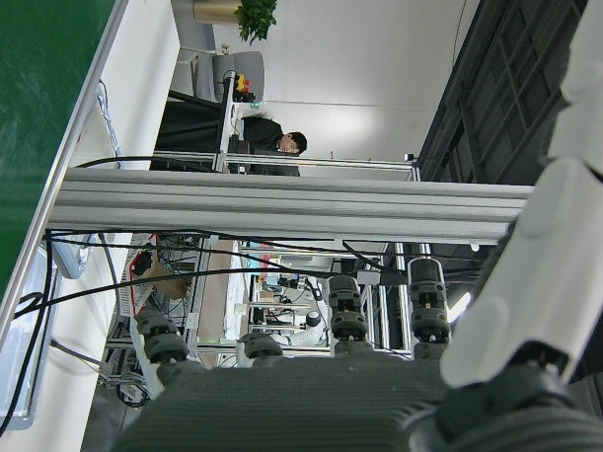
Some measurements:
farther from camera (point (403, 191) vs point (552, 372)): Point (403, 191).
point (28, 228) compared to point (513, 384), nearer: Point (513, 384).
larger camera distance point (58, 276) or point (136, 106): Point (136, 106).
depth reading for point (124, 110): 1127 mm.
